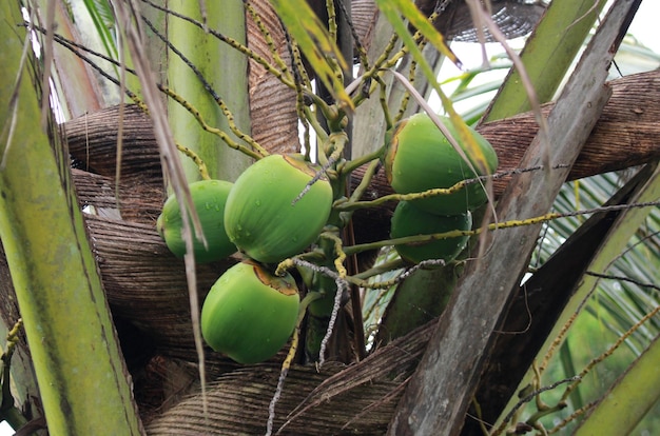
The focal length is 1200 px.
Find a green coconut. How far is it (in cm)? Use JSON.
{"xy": [435, 164], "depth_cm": 214.1}
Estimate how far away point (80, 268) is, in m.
2.083
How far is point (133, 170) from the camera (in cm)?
266.3
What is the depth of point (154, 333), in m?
2.477
